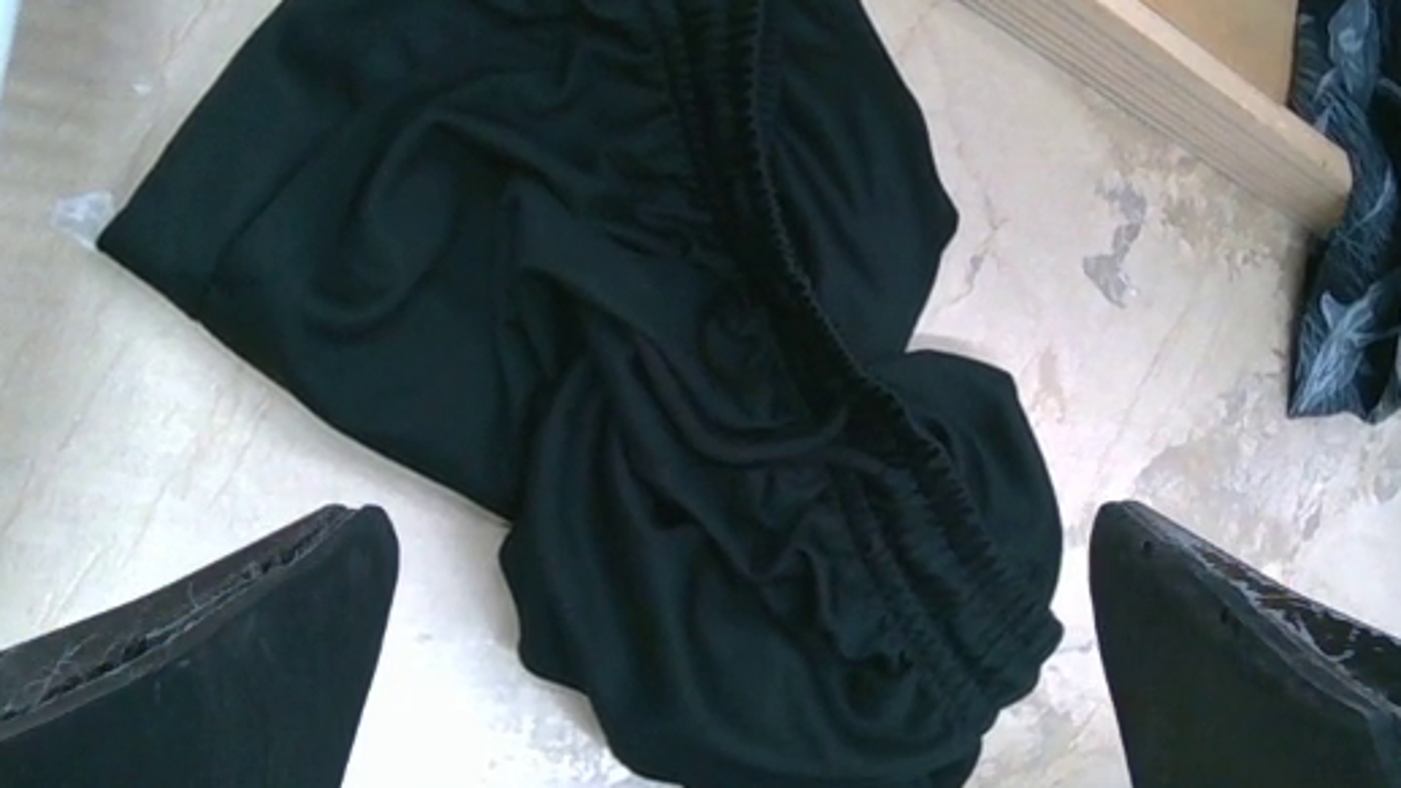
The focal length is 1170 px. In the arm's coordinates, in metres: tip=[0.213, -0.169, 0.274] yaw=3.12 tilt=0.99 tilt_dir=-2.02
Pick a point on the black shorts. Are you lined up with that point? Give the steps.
Black shorts: at (662, 353)
Going straight down, the gripper lands at: (337, 437)
Offset right in the picture ≈ 0.079 m
Offset up in the picture ≈ 0.026 m
Picture right, in the arm's axes = (cos(yaw), sin(yaw)) = (cos(3.12), sin(3.12)) = (-1.000, 0.022)
Picture up, in the arm's axes = (-sin(yaw), cos(yaw)) = (-0.022, -1.000)
Move = offset right · picture right + offset up · picture up = 0.079 · (-1.000, 0.022) + 0.026 · (-0.022, -1.000) = (-0.080, -0.024) m
Target = tip + move = (0.213, -0.169) + (-0.080, -0.024) = (0.133, -0.193) m
Distance to move = √((-0.080)² + (-0.024)²) = 0.084 m
Lined up (within 0.02 m)? 0.084 ≥ 0.02, so no
